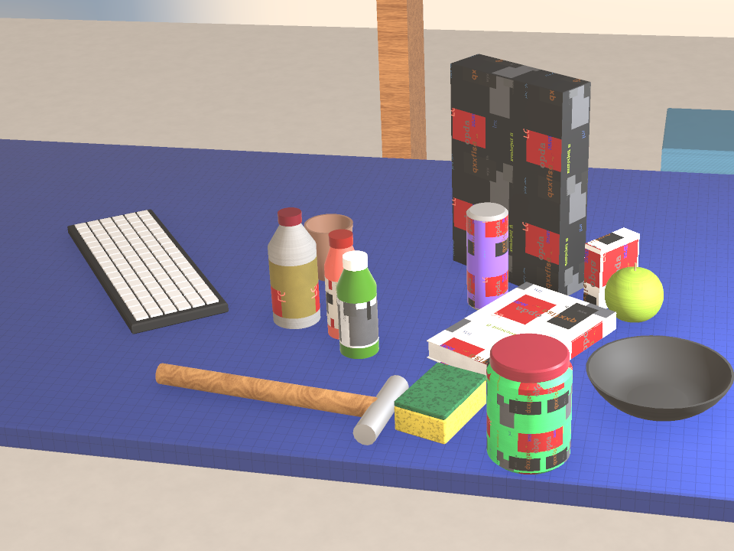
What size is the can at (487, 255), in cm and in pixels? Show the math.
Real span: about 13.0 cm
Endpoints: (487, 203), (487, 304)
Span in pixels = 304 - 203 = 101 px
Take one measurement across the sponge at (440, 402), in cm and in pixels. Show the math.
Real span: about 7.4 cm
Endpoints: (418, 380), (463, 425)
Span in pixels = sqrt((463 - 418)^2 + (425 - 380)^2) = 64 px
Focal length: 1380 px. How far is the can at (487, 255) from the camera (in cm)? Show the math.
Depth = focal length * real span / span in pixels = 1380 * 13.0 / 101 = 177.6 cm
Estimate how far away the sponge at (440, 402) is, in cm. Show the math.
Depth = focal length * real span / span in pixels = 1380 * 7.4 / 64 = 159.6 cm
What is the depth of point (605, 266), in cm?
174.0
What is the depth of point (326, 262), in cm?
169.4
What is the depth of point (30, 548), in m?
2.85
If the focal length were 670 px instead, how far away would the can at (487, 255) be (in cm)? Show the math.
Depth = focal length * real span / span in pixels = 670 * 13.0 / 101 = 86.2 cm
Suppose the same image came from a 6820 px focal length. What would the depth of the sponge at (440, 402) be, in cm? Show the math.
Depth = focal length * real span / span in pixels = 6820 * 7.4 / 64 = 788.6 cm
